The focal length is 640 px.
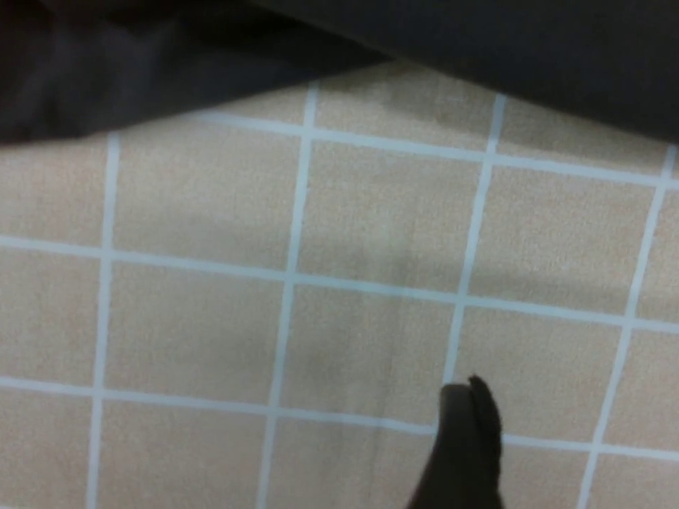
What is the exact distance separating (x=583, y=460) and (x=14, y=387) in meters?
0.155

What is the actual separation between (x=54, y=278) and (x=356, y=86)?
0.293ft

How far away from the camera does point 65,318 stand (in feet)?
0.557

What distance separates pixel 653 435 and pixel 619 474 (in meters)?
0.015

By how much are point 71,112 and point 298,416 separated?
3.73 inches

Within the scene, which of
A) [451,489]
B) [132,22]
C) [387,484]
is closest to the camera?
[451,489]

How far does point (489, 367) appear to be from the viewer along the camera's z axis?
0.170 meters

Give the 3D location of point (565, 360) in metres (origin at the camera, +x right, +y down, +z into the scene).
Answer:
(0.061, 0.029, 0.170)

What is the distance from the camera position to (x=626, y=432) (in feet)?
0.571

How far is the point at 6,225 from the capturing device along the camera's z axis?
16.5cm

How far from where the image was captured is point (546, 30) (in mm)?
148

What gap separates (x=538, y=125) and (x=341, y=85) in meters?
0.050

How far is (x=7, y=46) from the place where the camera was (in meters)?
0.155

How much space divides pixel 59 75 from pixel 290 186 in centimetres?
5.9

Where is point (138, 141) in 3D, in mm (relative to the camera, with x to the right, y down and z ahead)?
(-48, -27, 160)

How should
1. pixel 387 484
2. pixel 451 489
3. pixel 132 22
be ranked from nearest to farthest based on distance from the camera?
1. pixel 451 489
2. pixel 132 22
3. pixel 387 484

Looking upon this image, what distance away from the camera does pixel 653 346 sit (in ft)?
0.552

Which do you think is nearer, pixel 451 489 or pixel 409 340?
pixel 451 489

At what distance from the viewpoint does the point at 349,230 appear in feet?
0.535

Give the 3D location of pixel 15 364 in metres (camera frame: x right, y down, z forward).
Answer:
(-0.083, 0.028, 0.173)

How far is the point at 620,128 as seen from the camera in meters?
0.154
